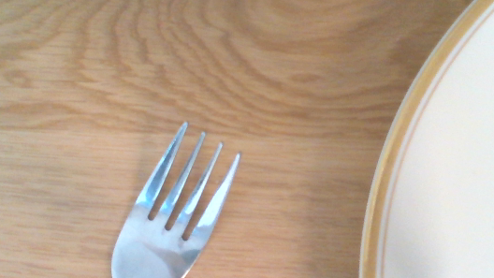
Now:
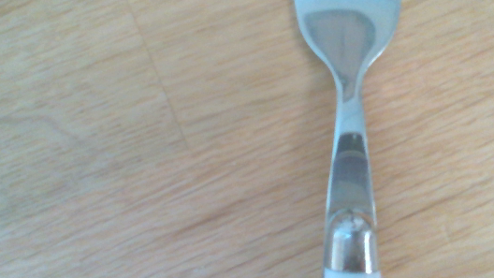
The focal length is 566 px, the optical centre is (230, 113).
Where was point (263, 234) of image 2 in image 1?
out of view
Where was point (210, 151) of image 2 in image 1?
out of view
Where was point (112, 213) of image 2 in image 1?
out of view
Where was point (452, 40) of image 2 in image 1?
out of view
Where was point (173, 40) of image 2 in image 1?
out of view
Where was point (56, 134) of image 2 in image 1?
out of view
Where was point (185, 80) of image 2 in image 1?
out of view
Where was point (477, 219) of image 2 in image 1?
out of view
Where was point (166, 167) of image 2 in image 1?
out of view
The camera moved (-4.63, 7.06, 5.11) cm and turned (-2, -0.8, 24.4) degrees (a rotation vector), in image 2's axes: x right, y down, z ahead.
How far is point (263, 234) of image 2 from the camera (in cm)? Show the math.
Same point in image 1: out of view, so can't triangulate
Depth ~ 14.6 cm
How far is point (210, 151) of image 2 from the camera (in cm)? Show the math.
Same point in image 1: out of view, so can't triangulate
Depth ~ 14.7 cm
